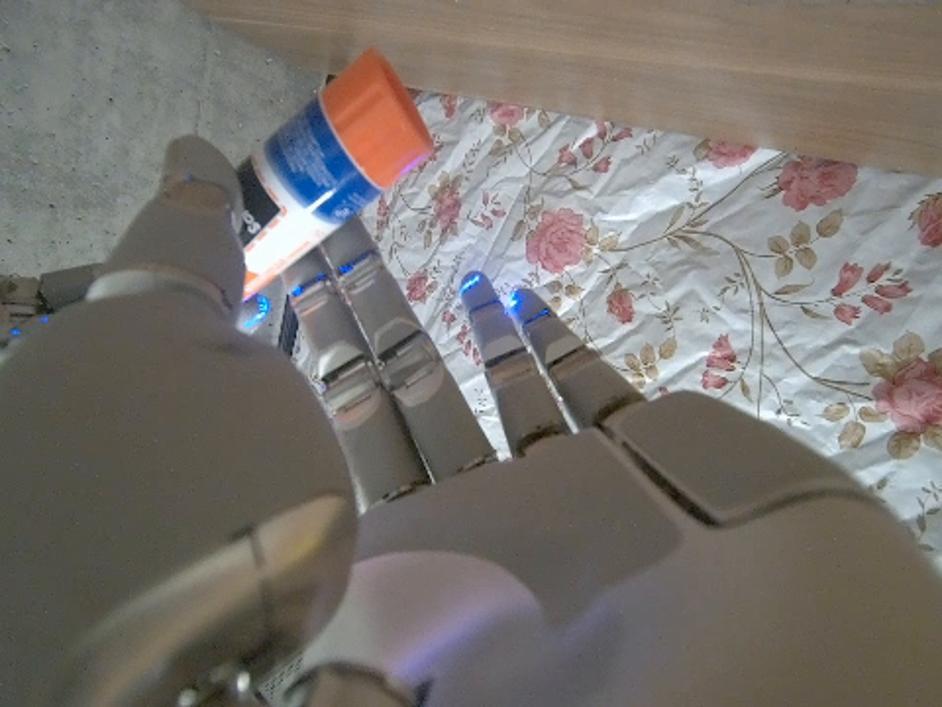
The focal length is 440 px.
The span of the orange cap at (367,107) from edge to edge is 0.7 in.
